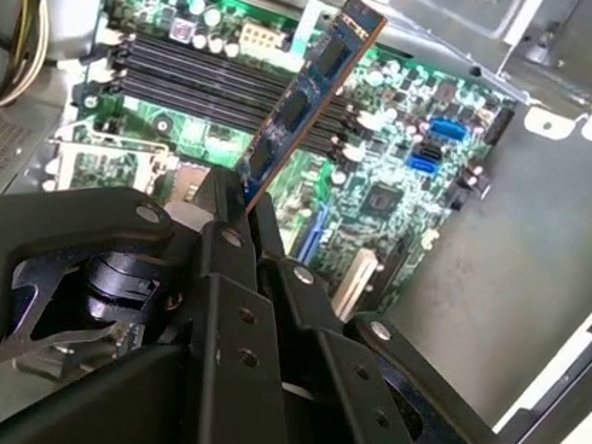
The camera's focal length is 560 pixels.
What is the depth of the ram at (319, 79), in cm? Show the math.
Actual size ≈ 5.4 cm
Edges: (244, 187), (370, 8)
Apparent size = sqrt((370 - 244)^2 + (187 - 8)^2) = 219 px
Distance = focal length * actual size / apparent size = 560 * 5.4 / 219 = 13.8 cm
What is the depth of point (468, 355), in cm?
31.9
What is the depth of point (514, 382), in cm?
27.9
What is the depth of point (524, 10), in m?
0.18
